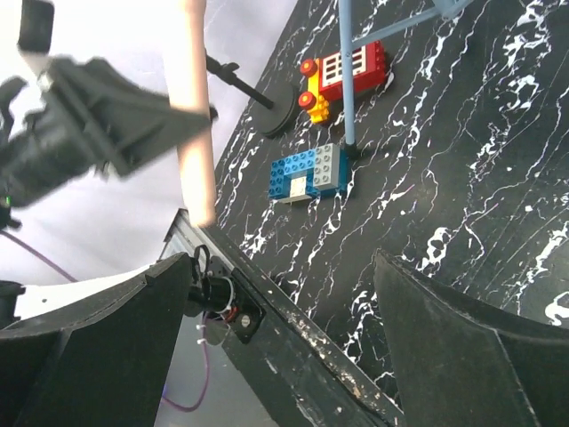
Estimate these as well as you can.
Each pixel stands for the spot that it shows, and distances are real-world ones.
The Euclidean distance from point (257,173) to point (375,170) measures 27 centimeters.
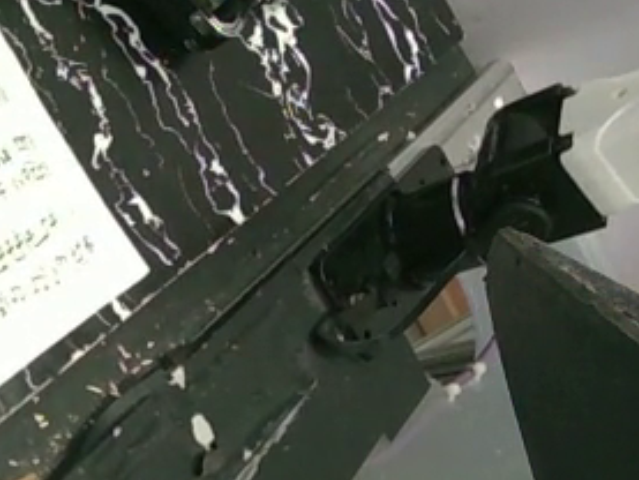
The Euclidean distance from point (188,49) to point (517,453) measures 37 centimeters.
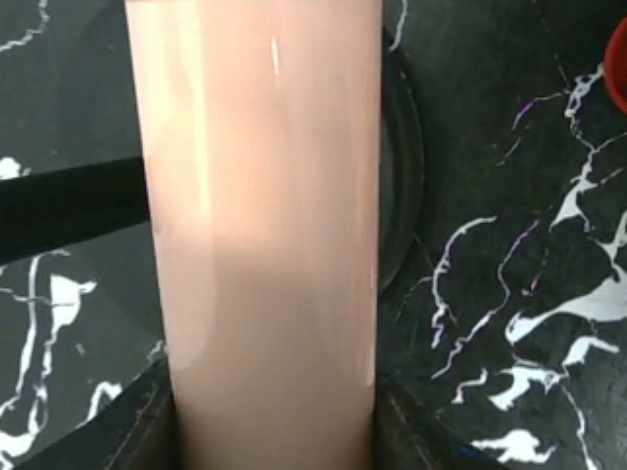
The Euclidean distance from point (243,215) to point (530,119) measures 12 centimeters.
